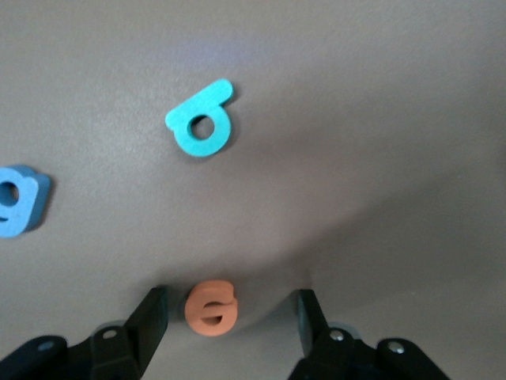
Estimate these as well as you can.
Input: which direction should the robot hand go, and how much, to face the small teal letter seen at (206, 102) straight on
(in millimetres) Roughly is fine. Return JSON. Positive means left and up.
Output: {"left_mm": 10, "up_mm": 100}
